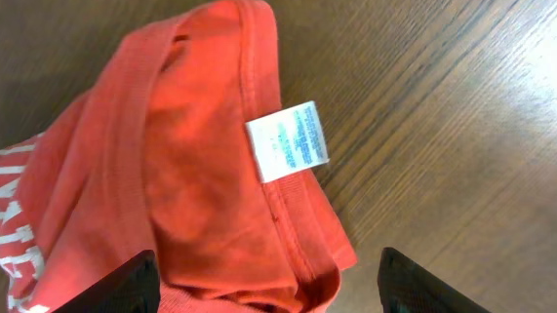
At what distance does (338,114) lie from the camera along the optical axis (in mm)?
201

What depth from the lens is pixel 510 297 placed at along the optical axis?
0.702ft

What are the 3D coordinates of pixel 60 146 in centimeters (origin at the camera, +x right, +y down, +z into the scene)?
(-12.0, -0.5, 17.1)

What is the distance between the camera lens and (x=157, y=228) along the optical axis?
16.1 cm

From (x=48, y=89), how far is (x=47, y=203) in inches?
3.72

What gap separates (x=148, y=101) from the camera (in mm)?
160

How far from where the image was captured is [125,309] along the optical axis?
0.244ft

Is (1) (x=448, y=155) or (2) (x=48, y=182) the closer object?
(2) (x=48, y=182)

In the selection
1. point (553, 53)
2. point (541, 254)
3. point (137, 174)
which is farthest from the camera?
point (541, 254)

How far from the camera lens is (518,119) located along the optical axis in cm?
19.1

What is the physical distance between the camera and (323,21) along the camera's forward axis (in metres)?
0.191

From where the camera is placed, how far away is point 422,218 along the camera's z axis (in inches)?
8.25

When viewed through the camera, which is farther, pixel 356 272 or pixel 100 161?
pixel 356 272

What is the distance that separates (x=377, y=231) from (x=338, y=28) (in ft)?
0.437

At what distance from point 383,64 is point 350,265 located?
0.419 ft

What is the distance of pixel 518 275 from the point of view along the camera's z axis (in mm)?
210

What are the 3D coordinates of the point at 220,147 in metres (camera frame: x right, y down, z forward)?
(-0.030, -0.005, 0.166)

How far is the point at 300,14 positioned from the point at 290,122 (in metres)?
0.073

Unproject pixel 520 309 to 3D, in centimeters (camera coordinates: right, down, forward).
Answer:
(16.2, 10.3, 21.5)

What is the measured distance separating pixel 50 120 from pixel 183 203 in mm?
139

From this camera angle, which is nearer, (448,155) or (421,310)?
(421,310)

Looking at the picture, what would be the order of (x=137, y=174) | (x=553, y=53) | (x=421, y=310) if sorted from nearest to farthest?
(x=421, y=310) < (x=137, y=174) < (x=553, y=53)

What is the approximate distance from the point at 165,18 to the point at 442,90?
17.9cm
